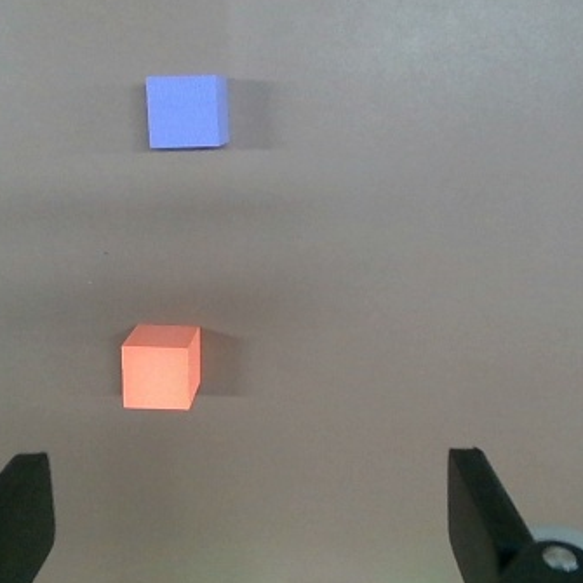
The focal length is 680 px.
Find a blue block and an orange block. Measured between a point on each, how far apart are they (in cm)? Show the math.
Blue block: at (188, 105), depth ~ 56.6 cm
Orange block: at (160, 354), depth ~ 61.3 cm
Offset across the image ~ 22.1 cm
Depth offset = 61.3 - 56.6 = 4.7 cm
Straight-line distance = sqrt(offset across the image**2 + depth offset**2) = sqrt(22.1**2 + 4.7**2) = 22.6 cm
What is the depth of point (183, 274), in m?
0.66
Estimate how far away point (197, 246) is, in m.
0.65
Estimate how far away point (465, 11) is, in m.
0.60
